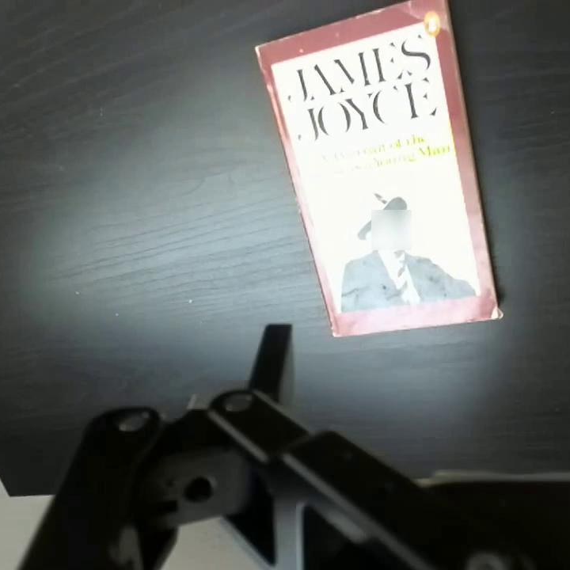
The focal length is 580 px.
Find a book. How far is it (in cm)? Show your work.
Location: (360, 74)
Edges: (294, 186), (472, 156)
Size in pixels = √((472 − 294)² + (186 − 156)²) = 181 px
Actual size ≈ 10.8 cm
Depth = focal length × actual size / size in pixels = 580 × 10.8 / 181 = 34.6 cm
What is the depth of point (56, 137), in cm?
39.1
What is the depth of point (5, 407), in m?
0.50
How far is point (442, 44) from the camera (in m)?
0.31
